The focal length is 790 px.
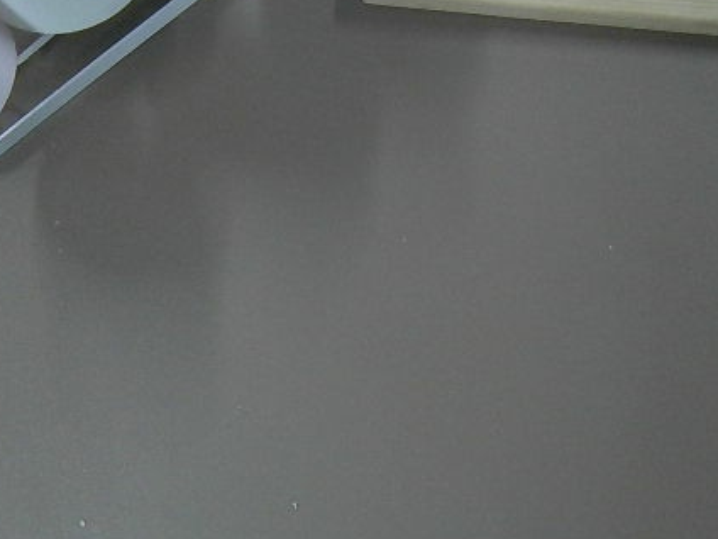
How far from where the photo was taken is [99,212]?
40.5 centimetres

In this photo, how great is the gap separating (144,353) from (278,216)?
0.098 metres

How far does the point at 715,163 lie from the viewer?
0.375 meters

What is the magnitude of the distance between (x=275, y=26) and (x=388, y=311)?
153mm

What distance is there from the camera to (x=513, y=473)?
385mm

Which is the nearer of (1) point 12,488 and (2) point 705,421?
(2) point 705,421

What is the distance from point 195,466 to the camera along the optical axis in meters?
0.400

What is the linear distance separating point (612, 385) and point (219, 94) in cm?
24.2

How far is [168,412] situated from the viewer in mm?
402

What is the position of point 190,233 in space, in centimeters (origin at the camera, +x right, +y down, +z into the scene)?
(-8.5, -1.8, 40.0)

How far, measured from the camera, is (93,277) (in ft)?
1.329

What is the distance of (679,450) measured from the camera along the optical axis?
37.7 centimetres

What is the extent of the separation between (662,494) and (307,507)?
0.175m

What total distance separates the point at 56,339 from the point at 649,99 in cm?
31.9

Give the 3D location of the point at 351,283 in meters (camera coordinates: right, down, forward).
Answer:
(-0.004, 0.007, 0.392)

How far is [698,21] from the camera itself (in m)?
0.364

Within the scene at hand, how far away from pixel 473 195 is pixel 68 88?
20.8 centimetres

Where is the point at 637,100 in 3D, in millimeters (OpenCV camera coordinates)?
(135, -81, 378)

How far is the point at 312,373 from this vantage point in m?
0.394

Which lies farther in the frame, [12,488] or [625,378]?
[12,488]
